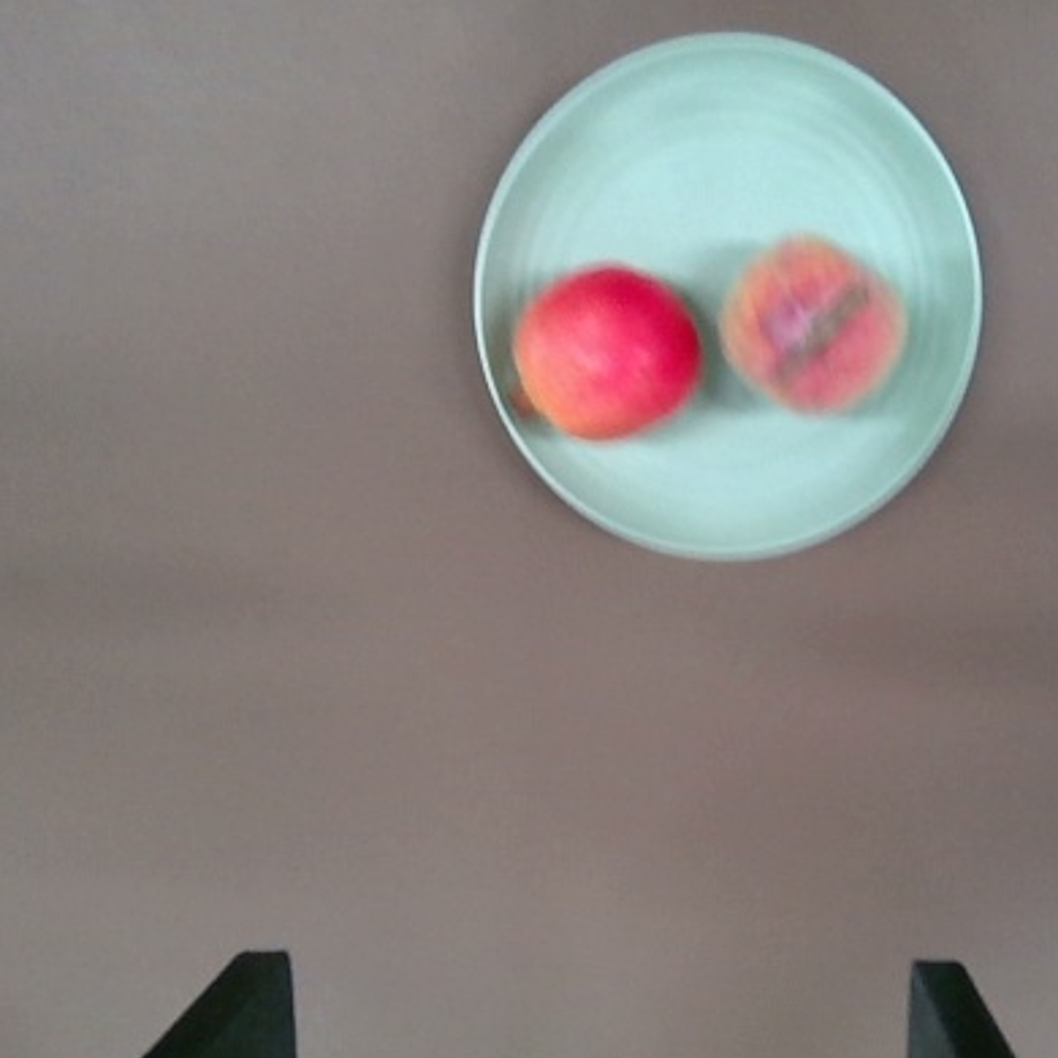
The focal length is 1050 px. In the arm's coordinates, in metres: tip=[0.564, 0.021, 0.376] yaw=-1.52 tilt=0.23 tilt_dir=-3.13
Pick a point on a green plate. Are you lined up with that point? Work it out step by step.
Green plate: at (701, 150)
Going straight down, the gripper lands at: (654, 469)
Gap right in the image ≈ 0.023 m
Gap up in the image ≈ 0.144 m
Image right, in the arm's axes = (cos(yaw), sin(yaw)) = (cos(-1.52), sin(-1.52)) = (0.051, -0.999)
Image up, in the arm's axes = (-sin(yaw), cos(yaw)) = (0.999, 0.051)
Move = gap right × image right + gap up × image up = 0.023 × (0.051, -0.999) + 0.144 × (0.999, 0.051) = (0.145, -0.016) m
Goal = tip + move = (0.564, 0.021) + (0.145, -0.016) = (0.709, 0.005) m
Distance to move = √(0.145² + (-0.016)²) = 0.146 m
Lined up (within 0.02 m)? 0.146 ≥ 0.02, so no
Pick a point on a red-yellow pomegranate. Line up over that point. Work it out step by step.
Red-yellow pomegranate: at (609, 345)
Going straight down, the gripper lands at: (654, 469)
Gap right in the image ≈ -0.017 m
Gap up in the image ≈ 0.066 m
Image right, in the arm's axes = (cos(yaw), sin(yaw)) = (cos(-1.52), sin(-1.52)) = (0.051, -0.999)
Image up, in the arm's axes = (-sin(yaw), cos(yaw)) = (0.999, 0.051)
Move = gap right × image right + gap up × image up = -0.017 × (0.051, -0.999) + 0.066 × (0.999, 0.051) = (0.065, 0.020) m
Goal = tip + move = (0.564, 0.021) + (0.065, 0.020) = (0.629, 0.041) m
Distance to move = √(0.065² + 0.020²) = 0.068 m
Lined up before the move (within 0.02 m)? 0.068 ≥ 0.02, so no
